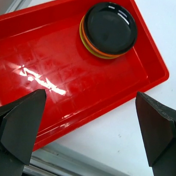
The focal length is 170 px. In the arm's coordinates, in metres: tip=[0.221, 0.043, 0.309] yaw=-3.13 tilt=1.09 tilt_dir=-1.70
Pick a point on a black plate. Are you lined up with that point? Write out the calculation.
Black plate: pixel (108, 30)
Going straight down, the gripper lands at: (63, 102)
Error right in the picture ≈ 0.103 m
Error up in the picture ≈ 0.188 m
Picture right, in the arm's axes = (cos(yaw), sin(yaw)) = (cos(-3.13), sin(-3.13)) = (-1.000, -0.012)
Picture up, in the arm's axes = (-sin(yaw), cos(yaw)) = (0.012, -1.000)
Move = error right * picture right + error up * picture up = 0.103 * (-1.000, -0.012) + 0.188 * (0.012, -1.000) = (-0.101, -0.189) m
Target = tip + move = (0.221, 0.043) + (-0.101, -0.189) = (0.120, -0.146) m
Length of the move = sqrt((-0.101)^2 + (-0.189)^2) = 0.214 m
Lined up (within 0.02 m)? 0.214 >= 0.02, so no
